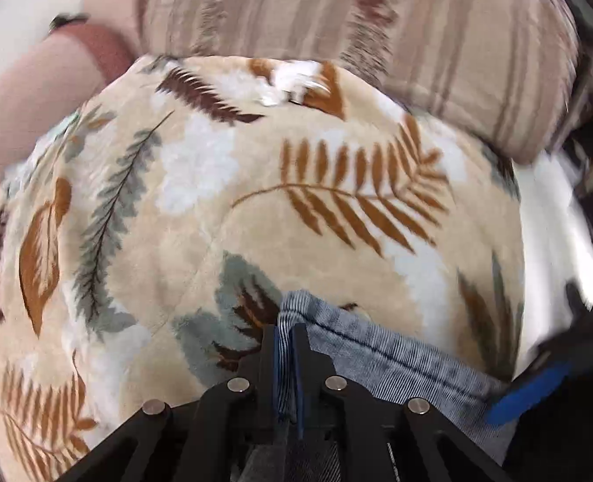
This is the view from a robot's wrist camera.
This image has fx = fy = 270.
Prompt: Does the leaf-print blanket at pixel 201,207 fall at a range of less than 0.35 m from the camera?
A: No
B: Yes
Response: B

Prompt: Find the depth of pixel 478,155.
A: 0.22 m
B: 0.40 m
Response: A

Prompt: Which is at less depth: pixel 66,263 or pixel 356,46?
A: pixel 66,263
B: pixel 356,46
Response: A

Prompt: depth of pixel 459,185
A: 0.13 m
B: 0.20 m
Response: B

Prompt: What's the depth of pixel 70,258 in this frame?
A: 0.07 m
B: 0.10 m
C: 0.04 m
D: 0.16 m
Response: D

Prompt: Check whether the distance from the camera to pixel 410,212 exceeds 0.3 m.
A: No
B: Yes
Response: A

Prompt: Camera distance of pixel 274,226?
A: 0.65 m
B: 0.18 m
C: 1.23 m
D: 0.34 m
Response: B

Prompt: Work out how far pixel 459,185 is from the leaf-print blanket at pixel 201,207.
A: 0.21 m
B: 0.12 m
Response: A

